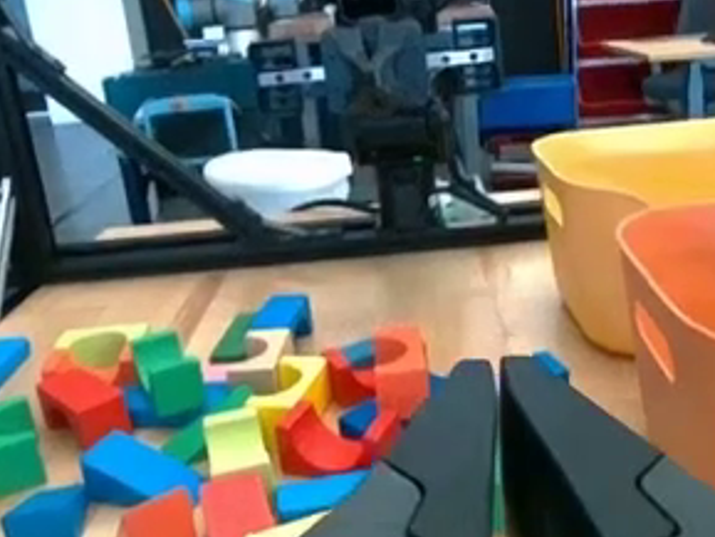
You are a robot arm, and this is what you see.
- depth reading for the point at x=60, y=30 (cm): 467
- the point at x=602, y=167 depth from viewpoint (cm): 62
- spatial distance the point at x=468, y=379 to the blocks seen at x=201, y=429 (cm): 40
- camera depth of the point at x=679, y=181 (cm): 62
